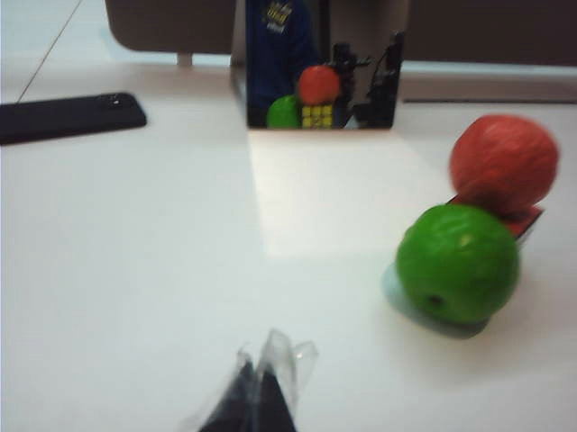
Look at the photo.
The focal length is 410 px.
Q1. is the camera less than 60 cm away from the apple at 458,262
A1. Yes

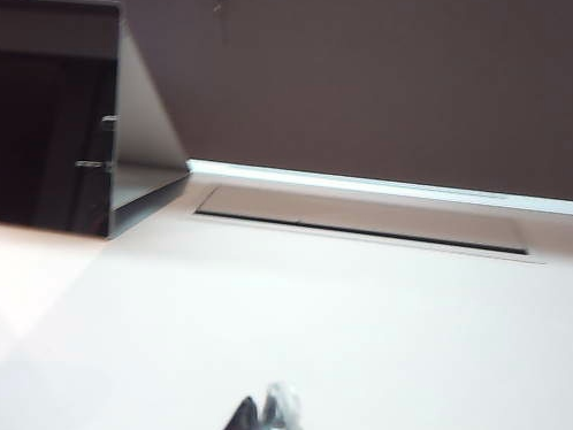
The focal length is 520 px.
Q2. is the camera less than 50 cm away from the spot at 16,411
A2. Yes

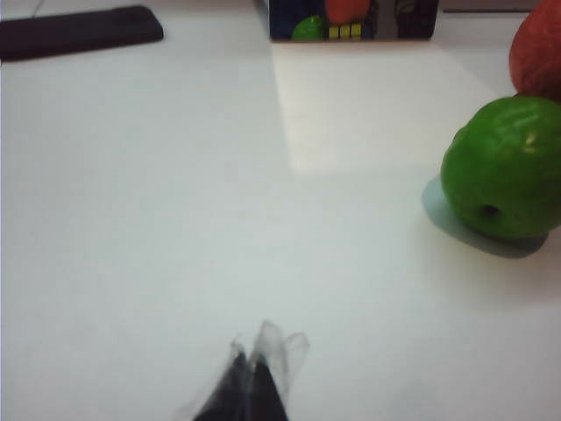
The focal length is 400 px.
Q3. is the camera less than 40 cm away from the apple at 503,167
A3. Yes

